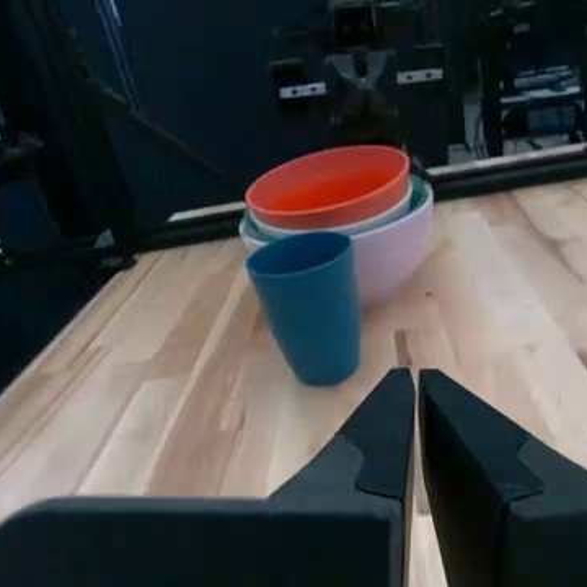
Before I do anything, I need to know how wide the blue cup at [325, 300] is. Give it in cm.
6.9 cm
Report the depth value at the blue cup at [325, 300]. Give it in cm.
36.5 cm
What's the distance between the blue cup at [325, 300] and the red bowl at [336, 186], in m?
0.210 m
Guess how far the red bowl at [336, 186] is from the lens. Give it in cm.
54.1 cm
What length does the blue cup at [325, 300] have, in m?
0.115 m
